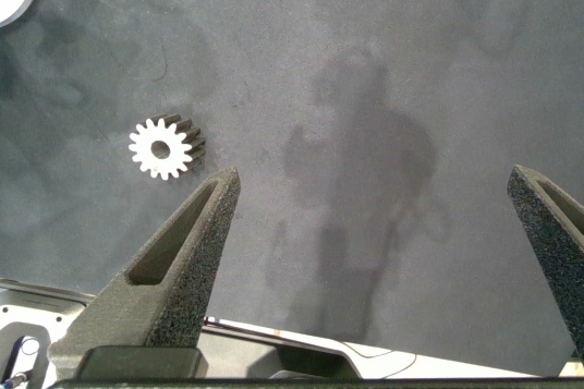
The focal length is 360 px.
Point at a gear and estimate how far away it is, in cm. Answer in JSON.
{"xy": [168, 148], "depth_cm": 29.4}
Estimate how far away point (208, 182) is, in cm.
11.3
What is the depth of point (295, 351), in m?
0.433
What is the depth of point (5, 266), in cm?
35.3
